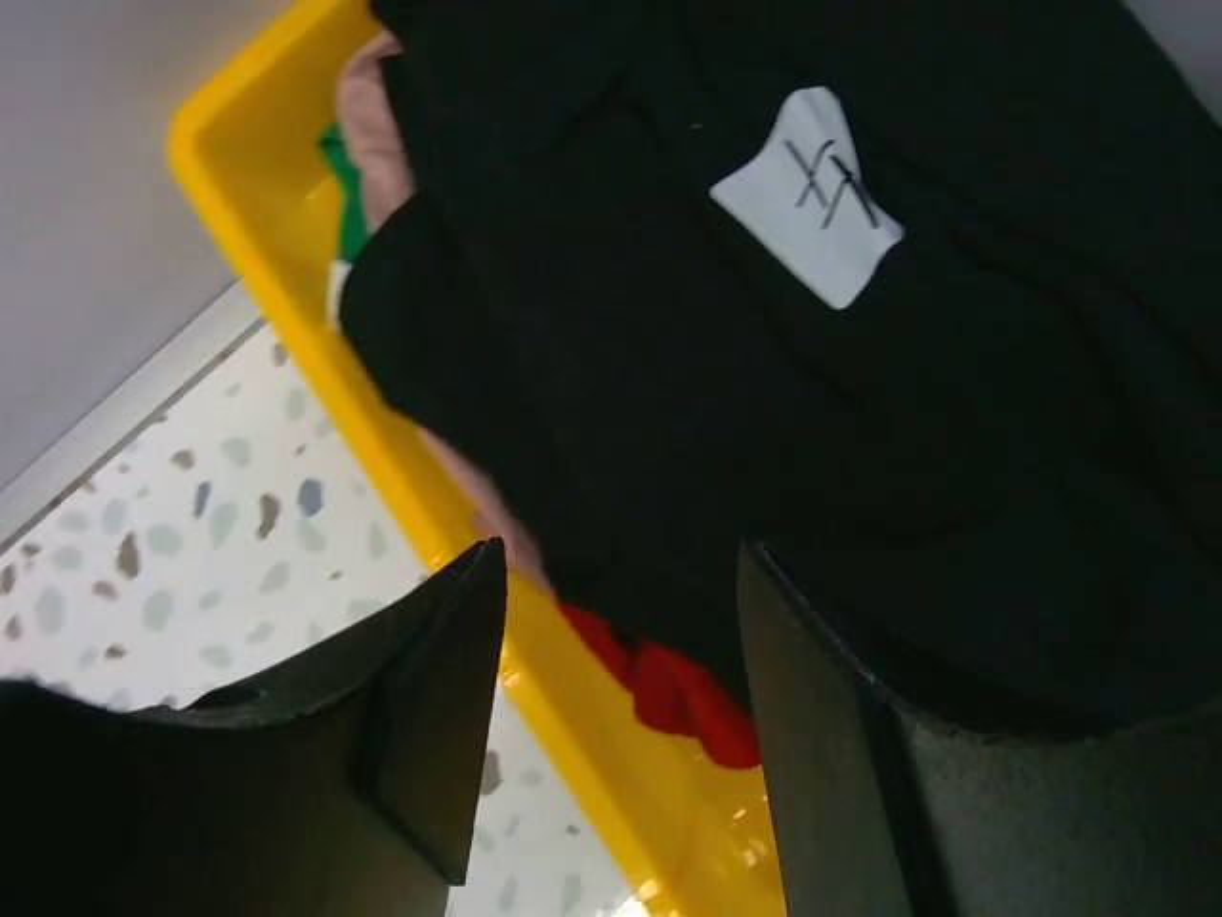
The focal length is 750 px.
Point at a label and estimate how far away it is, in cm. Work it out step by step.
Pixel: (799, 195)
Endpoints: (767, 141), (885, 253)
Apparent size = √((885 - 767)² + (253 - 141)²) = 163 px
Real size ≈ 4.4 cm
Depth = focal length × real size / apparent size = 750 × 4.4 / 163 = 20.2 cm
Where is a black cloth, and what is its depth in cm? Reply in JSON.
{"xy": [978, 449], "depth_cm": 19.3}
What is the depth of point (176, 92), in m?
0.255
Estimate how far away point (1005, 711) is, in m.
0.074
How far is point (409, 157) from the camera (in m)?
0.245
